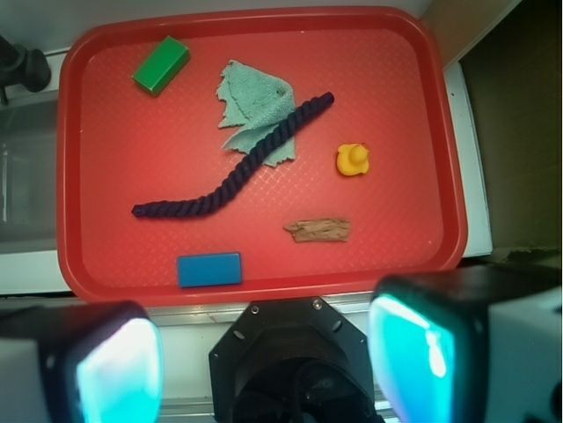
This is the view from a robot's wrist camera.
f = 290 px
How far into the scene is the spot at (301,97), counting from the camera? (in centimeters) A rough figure will do. Use a full sentence.
Along the camera's viewing axis, the spot at (301,97) is 29 centimeters out.

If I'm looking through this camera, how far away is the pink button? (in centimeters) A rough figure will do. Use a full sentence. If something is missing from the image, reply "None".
None

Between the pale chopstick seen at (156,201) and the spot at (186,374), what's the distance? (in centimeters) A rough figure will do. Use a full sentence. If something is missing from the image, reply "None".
None

how far away is the spot at (368,255) from the camera in this shot
(in centimeters) A rough figure will do. Use a full sentence.
The depth at the spot at (368,255) is 28 centimeters.

What's the camera depth reading for the green block? (in centimeters) A rough figure will do. Use a full sentence. If something is missing from the image, reply "None".
In camera coordinates, the green block has a depth of 28 centimeters.

